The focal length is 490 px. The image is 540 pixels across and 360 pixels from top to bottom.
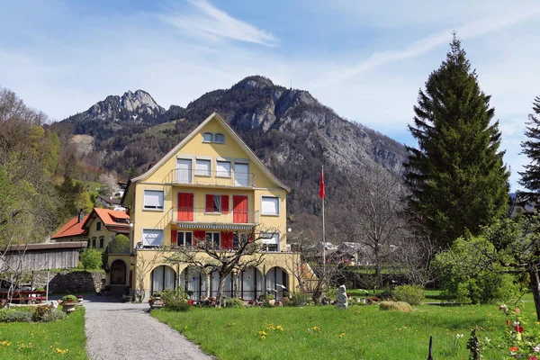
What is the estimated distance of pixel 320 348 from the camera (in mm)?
13844

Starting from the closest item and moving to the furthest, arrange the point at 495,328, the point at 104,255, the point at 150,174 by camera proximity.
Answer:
1. the point at 495,328
2. the point at 150,174
3. the point at 104,255

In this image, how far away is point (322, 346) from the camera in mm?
14156

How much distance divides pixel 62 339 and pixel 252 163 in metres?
27.8

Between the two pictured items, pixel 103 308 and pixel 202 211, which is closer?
pixel 103 308

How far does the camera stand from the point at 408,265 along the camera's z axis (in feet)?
114

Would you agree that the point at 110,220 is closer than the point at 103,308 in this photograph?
No

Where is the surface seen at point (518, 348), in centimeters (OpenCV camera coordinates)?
(361, 245, 709)

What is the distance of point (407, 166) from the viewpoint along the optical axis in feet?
158

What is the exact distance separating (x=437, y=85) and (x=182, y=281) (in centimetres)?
3011

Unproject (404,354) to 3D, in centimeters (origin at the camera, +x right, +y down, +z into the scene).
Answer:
(345, 447, 1254)

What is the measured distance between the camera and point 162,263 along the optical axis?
35469 mm

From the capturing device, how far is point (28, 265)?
41.8m

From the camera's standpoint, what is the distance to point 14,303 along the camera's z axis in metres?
30.3

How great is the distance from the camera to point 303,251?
39.3m

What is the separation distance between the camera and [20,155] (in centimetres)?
5525

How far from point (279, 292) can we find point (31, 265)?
22008 mm

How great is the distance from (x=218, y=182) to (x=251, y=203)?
339cm

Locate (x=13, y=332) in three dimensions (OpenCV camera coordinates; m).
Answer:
(-8.82, 5.25, 16.83)

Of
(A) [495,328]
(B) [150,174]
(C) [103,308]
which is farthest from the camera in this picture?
(B) [150,174]

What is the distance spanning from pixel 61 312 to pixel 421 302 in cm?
1954

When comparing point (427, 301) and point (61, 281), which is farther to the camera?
point (61, 281)

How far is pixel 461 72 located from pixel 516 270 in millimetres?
33283
